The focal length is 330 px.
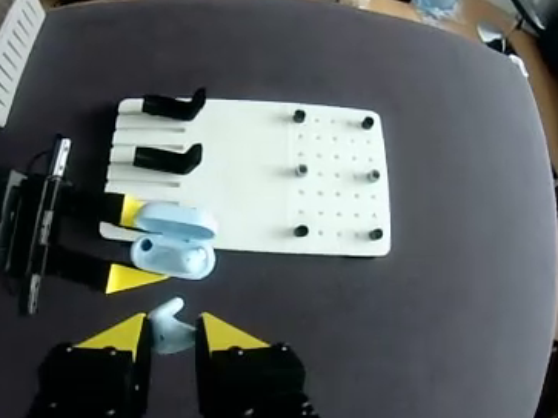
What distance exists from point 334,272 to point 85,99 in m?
0.35

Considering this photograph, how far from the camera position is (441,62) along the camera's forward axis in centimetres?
40.8

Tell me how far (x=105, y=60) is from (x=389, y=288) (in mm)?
430

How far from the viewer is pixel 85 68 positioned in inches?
13.08

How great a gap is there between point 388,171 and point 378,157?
0.02 meters

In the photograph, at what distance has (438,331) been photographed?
32.7 centimetres

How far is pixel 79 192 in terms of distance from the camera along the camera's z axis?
191 millimetres

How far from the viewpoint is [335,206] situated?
1.075 ft

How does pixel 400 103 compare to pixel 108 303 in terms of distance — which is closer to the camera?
pixel 108 303

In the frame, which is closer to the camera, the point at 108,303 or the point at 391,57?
the point at 108,303

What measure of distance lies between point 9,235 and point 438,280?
41.2 centimetres

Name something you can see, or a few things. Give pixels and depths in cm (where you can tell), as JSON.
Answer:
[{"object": "small pale earbud", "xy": [169, 318]}, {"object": "open case", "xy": [172, 238], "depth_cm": 18.3}]

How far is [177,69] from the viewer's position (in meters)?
0.35

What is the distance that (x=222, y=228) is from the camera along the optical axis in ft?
1.01

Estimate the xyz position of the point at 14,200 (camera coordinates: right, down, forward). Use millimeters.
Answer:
(-176, -5, 167)

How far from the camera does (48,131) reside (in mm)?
308

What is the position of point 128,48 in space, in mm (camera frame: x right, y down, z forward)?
(-180, -209, 346)

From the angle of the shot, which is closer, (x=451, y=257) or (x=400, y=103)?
(x=451, y=257)
